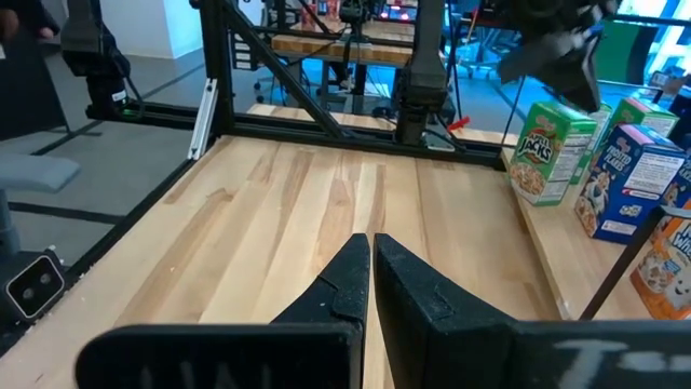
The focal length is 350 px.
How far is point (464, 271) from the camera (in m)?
0.42
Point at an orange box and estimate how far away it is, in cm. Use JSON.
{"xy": [661, 276], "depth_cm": 32.7}
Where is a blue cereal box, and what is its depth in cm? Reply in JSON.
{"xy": [641, 160], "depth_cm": 36.2}
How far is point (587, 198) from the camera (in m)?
0.45
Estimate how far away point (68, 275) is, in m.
0.35
